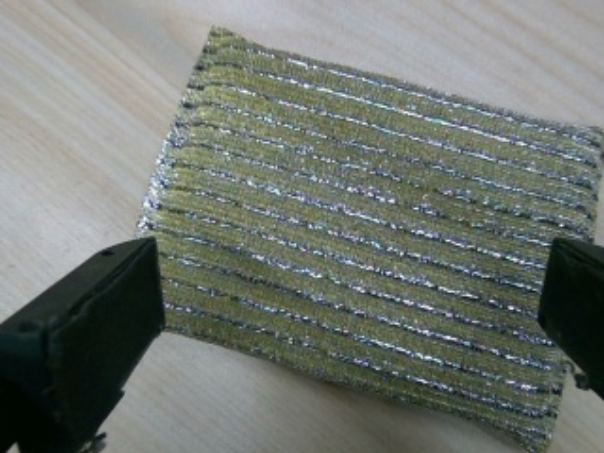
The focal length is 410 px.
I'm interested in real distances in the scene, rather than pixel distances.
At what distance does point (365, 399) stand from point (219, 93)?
0.10 meters

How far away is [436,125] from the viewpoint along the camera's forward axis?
12.3 cm

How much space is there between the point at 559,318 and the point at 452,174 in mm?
52

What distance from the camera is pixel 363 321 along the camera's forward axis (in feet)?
0.38

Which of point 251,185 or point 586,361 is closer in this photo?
point 586,361

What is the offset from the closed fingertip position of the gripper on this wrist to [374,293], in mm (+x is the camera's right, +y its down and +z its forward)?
(9, 13, 5)

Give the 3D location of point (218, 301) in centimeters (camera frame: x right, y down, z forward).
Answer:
(-2.4, 2.2, 11.9)

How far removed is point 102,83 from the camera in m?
0.14

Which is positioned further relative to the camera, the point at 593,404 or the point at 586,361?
the point at 593,404

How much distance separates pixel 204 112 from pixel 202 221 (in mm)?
34

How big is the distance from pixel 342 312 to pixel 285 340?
0.02m

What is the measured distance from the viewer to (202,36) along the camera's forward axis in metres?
0.14

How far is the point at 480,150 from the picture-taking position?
121 millimetres

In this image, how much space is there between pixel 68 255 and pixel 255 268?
0.06 metres

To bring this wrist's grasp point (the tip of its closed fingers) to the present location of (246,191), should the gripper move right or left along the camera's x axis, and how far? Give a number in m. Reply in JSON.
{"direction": "left", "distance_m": 0.029}

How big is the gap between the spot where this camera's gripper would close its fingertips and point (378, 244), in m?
0.01

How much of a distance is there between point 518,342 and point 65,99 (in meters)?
0.16

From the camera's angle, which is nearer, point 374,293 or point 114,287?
point 114,287

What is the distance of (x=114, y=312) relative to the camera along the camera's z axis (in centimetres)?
7.1

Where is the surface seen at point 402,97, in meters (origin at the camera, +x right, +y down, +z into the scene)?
(0.031, -0.040, 0.125)

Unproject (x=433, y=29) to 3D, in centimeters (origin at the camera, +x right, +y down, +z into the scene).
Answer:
(4.3, -6.4, 13.2)

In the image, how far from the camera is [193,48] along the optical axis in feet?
0.45

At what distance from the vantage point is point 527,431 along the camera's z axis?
4.36 inches

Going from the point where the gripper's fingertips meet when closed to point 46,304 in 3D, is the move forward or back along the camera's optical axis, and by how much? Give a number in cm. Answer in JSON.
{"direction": "back", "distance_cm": 5.0}

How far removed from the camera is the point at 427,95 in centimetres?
12.5
